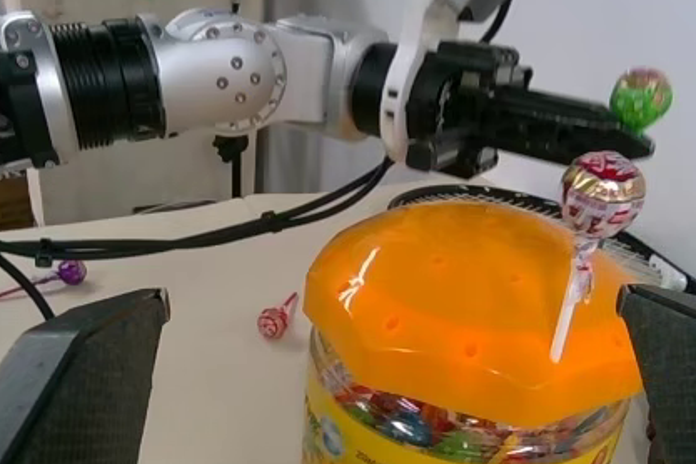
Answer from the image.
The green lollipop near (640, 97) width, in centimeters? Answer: 2.4 centimeters
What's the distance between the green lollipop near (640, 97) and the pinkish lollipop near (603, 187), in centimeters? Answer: 9.9 centimeters
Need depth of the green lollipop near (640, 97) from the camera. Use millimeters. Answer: 270 millimeters
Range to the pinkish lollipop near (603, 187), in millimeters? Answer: 196 millimeters
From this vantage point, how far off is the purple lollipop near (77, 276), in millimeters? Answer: 577 millimeters
